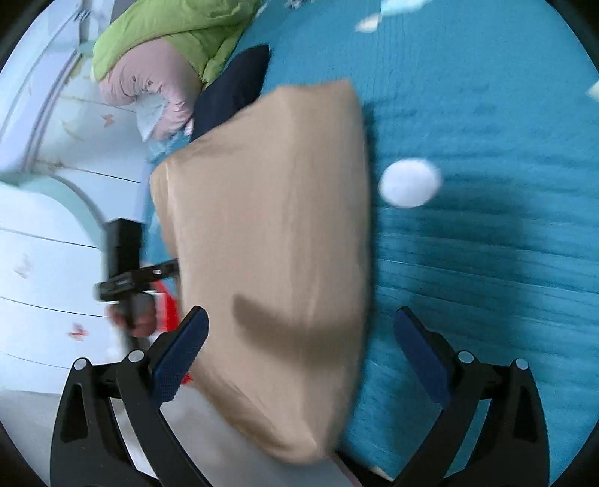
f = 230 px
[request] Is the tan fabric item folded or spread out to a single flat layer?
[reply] The tan fabric item is folded into a compact bundle.
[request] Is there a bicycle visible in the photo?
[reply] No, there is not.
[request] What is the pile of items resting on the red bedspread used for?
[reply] The bedspread beneath the items is blue rather than red.
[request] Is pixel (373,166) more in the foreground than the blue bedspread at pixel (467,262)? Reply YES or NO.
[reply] NO.
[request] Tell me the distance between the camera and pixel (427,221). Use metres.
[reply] 0.12 m.
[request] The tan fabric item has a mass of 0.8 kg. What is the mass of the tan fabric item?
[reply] 0.8 kg
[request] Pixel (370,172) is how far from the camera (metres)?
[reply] 0.16 m.
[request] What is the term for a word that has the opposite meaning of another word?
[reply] A word with the opposite meaning of another word is called an antonym.
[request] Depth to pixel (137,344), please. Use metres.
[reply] 0.18 m.
